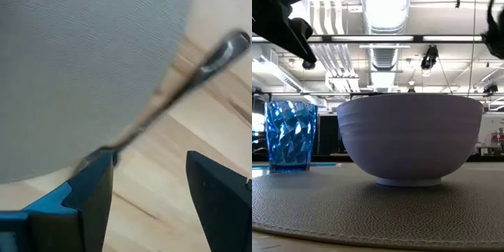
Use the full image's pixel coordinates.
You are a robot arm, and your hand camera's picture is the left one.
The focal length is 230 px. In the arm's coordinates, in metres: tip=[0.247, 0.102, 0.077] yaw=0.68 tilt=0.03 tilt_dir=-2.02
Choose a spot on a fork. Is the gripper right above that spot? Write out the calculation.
Fork: at (176, 98)
Where the gripper would land: (148, 107)
Offset right in the picture ~ 0.023 m
Offset up in the picture ~ 0.009 m
Picture right, in the arm's axes = (cos(yaw), sin(yaw)) = (cos(0.68), sin(0.68)) = (0.778, 0.629)
Picture up, in the arm's axes = (-sin(yaw), cos(yaw)) = (-0.629, 0.778)
Move = offset right * picture right + offset up * picture up = 0.023 * (0.778, 0.629) + 0.009 * (-0.629, 0.778) = (0.012, 0.021) m
Goal = tip + move = (0.247, 0.102) + (0.012, 0.021) = (0.259, 0.123) m
Distance to move = sqrt(0.012**2 + 0.021**2) = 0.024 m
Lined up (within 0.02 m)? 0.024 >= 0.02, so no
